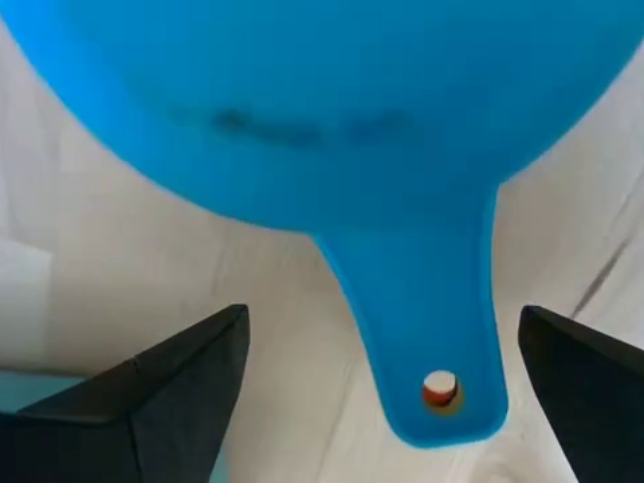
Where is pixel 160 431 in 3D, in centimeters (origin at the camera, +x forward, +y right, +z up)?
(6.7, -2.5, -2.9)

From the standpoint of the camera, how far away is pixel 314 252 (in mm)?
116

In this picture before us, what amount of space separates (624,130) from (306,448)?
12.6 cm

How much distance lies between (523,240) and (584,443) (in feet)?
0.160

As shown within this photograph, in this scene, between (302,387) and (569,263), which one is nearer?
(569,263)

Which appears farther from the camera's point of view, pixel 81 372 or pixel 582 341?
pixel 81 372

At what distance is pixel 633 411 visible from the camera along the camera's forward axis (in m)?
0.067

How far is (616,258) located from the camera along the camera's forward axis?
10.8 centimetres

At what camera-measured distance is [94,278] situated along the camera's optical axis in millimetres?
125

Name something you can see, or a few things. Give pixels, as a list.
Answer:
- upturned blue cup (310, 109)

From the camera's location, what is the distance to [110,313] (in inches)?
5.05

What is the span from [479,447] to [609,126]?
99 mm

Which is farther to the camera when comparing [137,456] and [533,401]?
[533,401]

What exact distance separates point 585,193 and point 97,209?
0.125 metres

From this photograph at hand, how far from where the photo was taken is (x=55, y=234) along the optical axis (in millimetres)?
121

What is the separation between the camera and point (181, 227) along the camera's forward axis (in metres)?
0.117

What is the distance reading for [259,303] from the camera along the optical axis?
12.2 centimetres

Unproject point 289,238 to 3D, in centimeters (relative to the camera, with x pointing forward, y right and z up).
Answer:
(11.5, -0.9, 0.1)
